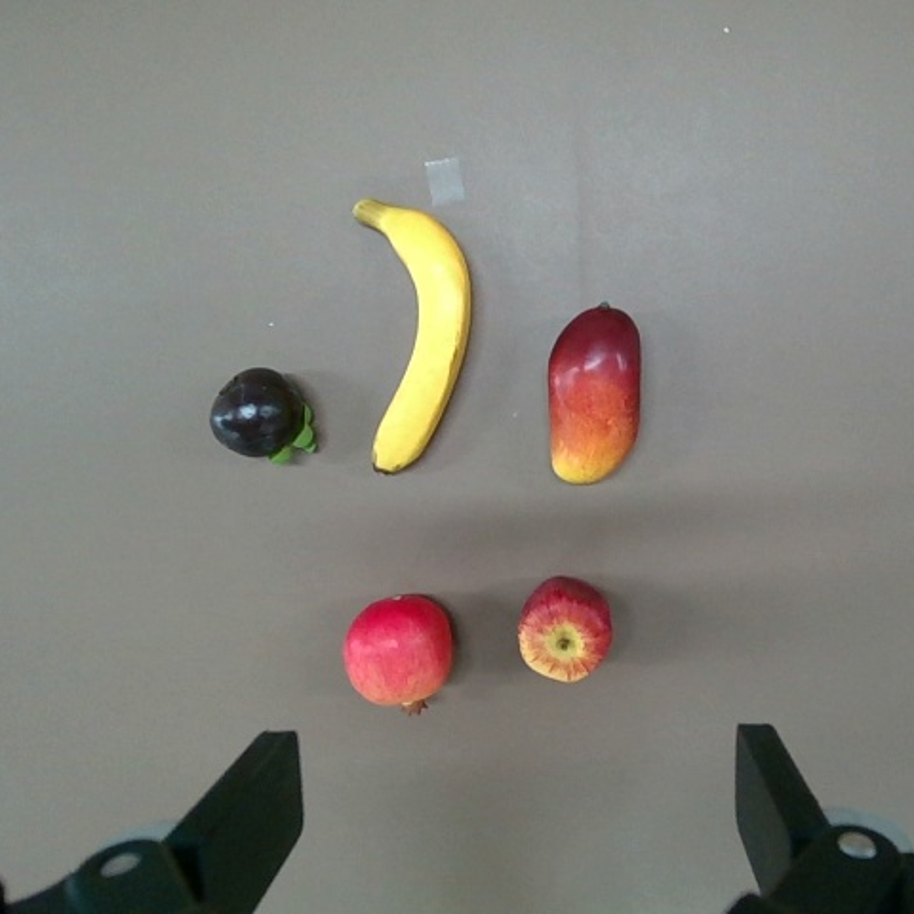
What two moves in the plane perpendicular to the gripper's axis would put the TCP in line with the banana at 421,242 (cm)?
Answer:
left: 9.0 centimeters and up: 18.3 centimeters
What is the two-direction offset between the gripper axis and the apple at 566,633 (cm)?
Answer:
right: 0.8 centimeters and down: 8.4 centimeters
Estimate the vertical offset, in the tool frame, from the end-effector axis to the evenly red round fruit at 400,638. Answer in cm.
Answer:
down: 8.9 centimeters
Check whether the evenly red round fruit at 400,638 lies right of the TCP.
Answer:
no
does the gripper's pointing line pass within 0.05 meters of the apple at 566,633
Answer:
no
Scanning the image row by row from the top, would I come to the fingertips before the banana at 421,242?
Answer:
no
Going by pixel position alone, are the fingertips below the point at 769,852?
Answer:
no
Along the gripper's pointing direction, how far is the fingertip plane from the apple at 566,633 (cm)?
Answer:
approximately 33.9 centimeters
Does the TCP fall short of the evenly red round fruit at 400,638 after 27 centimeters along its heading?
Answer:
yes
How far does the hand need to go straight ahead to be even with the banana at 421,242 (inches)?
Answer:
approximately 13.8 inches
